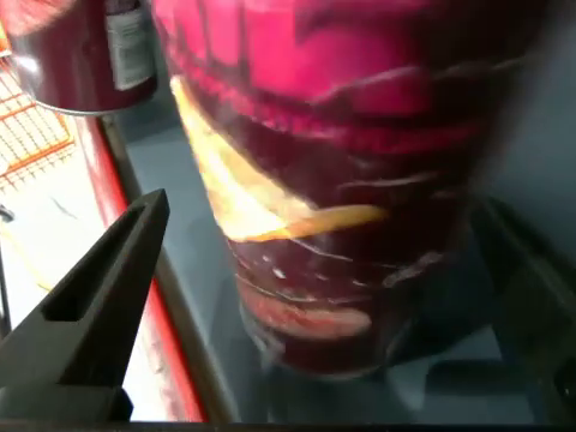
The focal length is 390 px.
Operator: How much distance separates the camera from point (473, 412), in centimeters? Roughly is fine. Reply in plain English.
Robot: The estimated depth of point (473, 412) from the camera is 13 centimeters.
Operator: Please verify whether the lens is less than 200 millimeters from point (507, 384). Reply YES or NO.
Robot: YES
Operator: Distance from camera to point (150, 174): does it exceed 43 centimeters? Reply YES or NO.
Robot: NO
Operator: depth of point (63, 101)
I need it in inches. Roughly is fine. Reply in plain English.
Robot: Point (63, 101) is at a depth of 7 inches.
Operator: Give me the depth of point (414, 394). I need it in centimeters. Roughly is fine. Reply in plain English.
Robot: Point (414, 394) has a depth from the camera of 13 centimeters.
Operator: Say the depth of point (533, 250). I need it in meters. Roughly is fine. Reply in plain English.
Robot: Looking through the camera, point (533, 250) is about 0.09 meters away.
